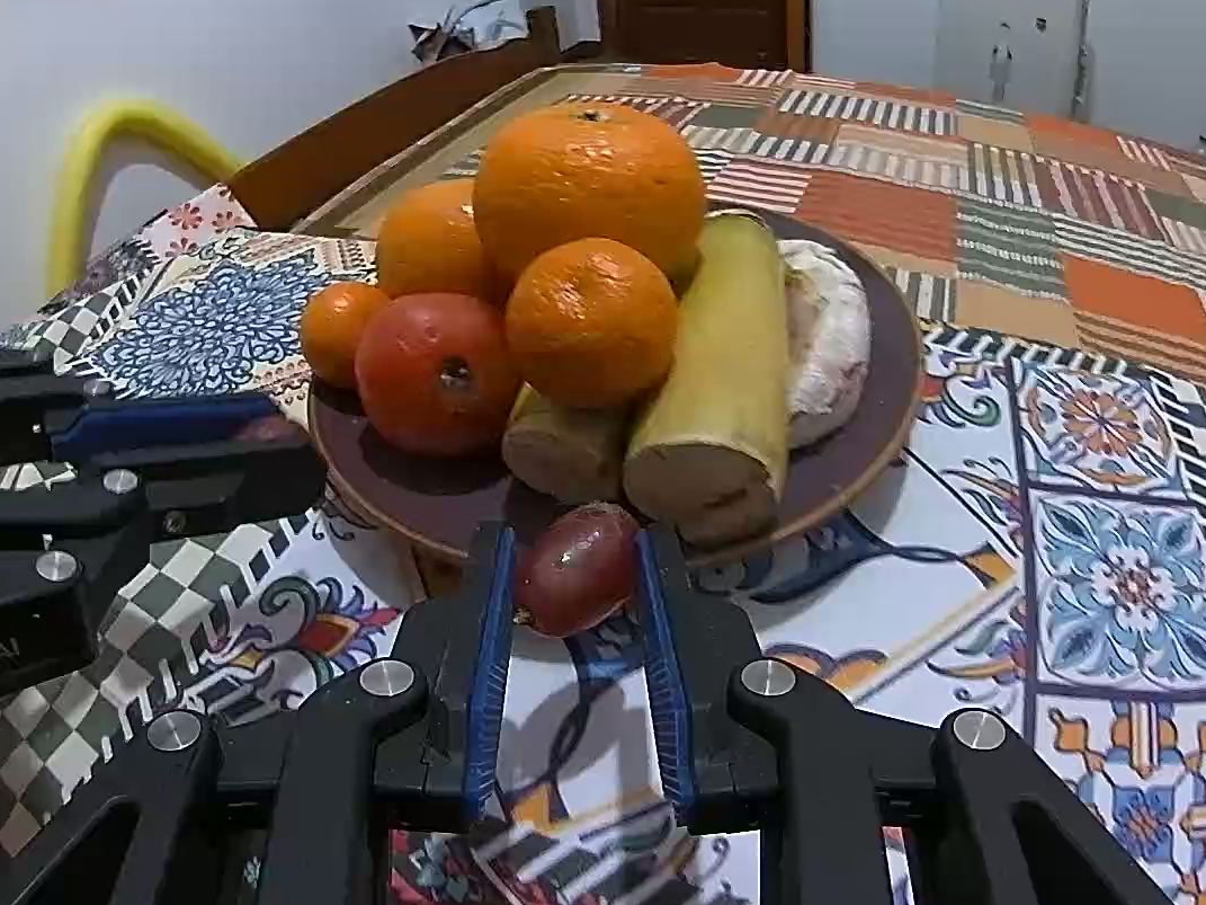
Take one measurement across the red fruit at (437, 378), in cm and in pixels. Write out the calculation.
Real size ~ 4.3 cm
Edge pixels: (437, 294), (437, 455)
Size in pixels = 455 - 294 = 161 px
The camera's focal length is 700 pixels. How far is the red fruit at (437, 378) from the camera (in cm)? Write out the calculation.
Distance = focal length * real size / size in pixels = 700 * 4.3 / 161 = 18.7 cm
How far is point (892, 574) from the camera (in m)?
0.161
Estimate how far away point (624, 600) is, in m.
0.118
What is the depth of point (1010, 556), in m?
0.157
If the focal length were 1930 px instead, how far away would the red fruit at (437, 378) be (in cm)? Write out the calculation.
Distance = focal length * real size / size in pixels = 1930 * 4.3 / 161 = 51.5 cm
